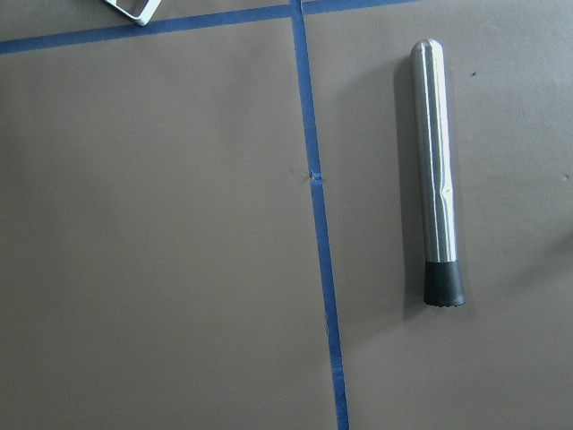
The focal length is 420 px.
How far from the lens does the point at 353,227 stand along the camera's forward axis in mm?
347

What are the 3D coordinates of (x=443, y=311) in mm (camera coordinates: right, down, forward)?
(133, 80, 353)

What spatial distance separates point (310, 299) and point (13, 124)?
0.28 metres

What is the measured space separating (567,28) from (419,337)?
11.00 inches

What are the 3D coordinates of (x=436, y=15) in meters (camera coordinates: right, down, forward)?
(0.120, -0.161, 0.333)

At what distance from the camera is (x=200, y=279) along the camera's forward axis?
351mm

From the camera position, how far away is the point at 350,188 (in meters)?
0.34

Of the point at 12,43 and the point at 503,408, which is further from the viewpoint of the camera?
the point at 503,408

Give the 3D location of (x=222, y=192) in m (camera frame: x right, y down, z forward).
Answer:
(-0.053, -0.021, 0.345)

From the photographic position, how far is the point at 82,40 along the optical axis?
334 millimetres

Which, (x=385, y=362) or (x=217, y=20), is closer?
(x=217, y=20)

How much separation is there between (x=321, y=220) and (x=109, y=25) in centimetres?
23.2

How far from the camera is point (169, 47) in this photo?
13.18 inches

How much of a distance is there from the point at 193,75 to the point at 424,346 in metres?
0.30

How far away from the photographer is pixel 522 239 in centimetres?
34.8

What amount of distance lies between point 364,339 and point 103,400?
0.761 feet

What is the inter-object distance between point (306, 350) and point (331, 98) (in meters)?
0.21

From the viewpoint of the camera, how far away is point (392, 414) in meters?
0.36

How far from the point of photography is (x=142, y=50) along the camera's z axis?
0.34 metres

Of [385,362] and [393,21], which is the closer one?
[393,21]

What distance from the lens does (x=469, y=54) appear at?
335mm
